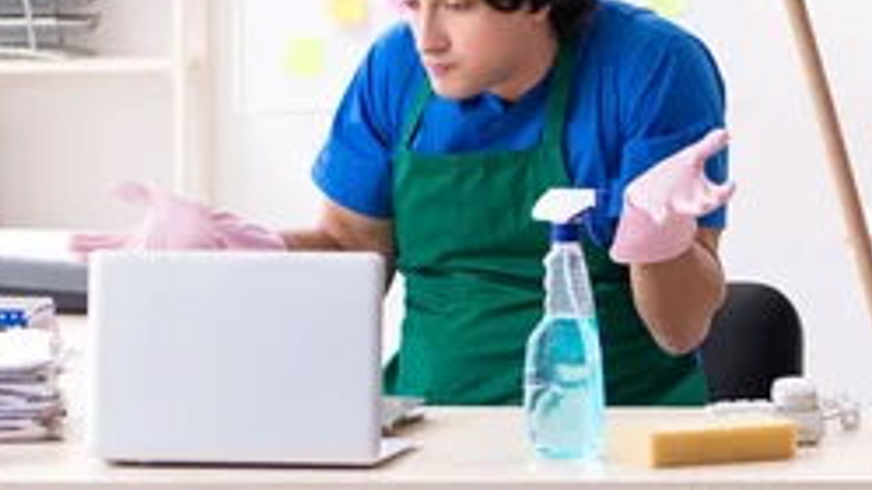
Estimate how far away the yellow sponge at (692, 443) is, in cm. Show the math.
Edges: (610, 444), (797, 439)
Actual span ≈ 16.5 cm
Span in pixels = √((797 − 610)² + (444 − 439)²) = 187 px
Focal length ≈ 5010 px
Depth = focal length × actual span / span in pixels = 5010 × 16.5 / 187 = 442.1 cm
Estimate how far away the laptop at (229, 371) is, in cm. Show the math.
Edges: (89, 357), (383, 357)
Actual span ≈ 25.3 cm
Span in pixels = 383 − 89 = 294 px
Depth = focal length × actual span / span in pixels = 5010 × 25.3 / 294 = 431.1 cm
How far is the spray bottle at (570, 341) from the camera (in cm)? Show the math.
Edges: (565, 186), (565, 461)
Actual span ≈ 24.7 cm
Span in pixels = 461 − 186 = 275 px
Depth = focal length × actual span / span in pixels = 5010 × 24.7 / 275 = 450.0 cm
